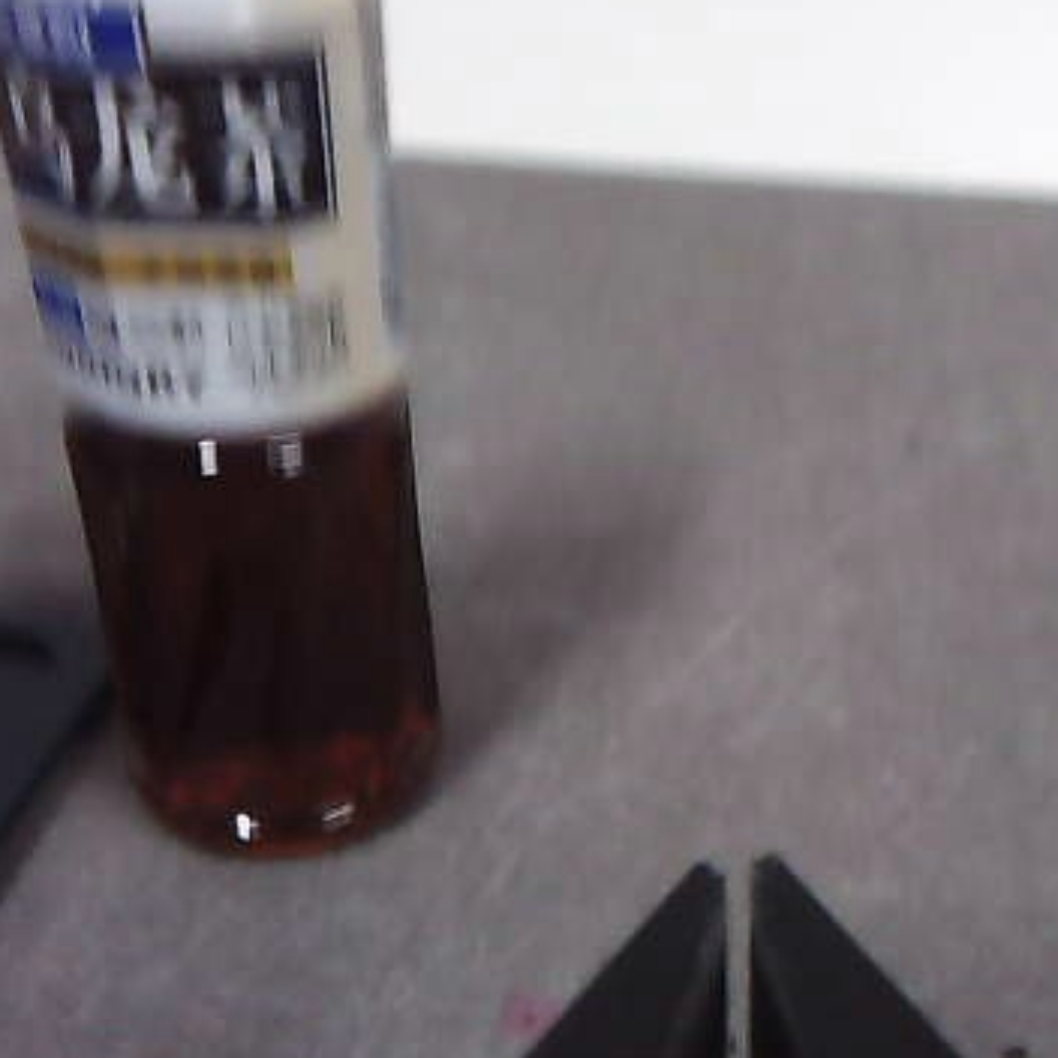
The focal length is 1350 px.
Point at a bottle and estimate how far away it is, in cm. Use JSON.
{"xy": [175, 22], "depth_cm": 19.0}
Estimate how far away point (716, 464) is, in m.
0.424
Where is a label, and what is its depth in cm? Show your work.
Pixel: (187, 112)
Opposite edges: (19, 196), (382, 173)
Span in the image = √((382 - 19)² + (196 - 173)²) = 364 px
Real span ≈ 5.4 cm
Depth = focal length × real span / span in the image = 1350 × 5.4 / 364 = 20.0 cm
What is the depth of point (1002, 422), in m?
0.463
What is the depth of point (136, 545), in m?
0.237
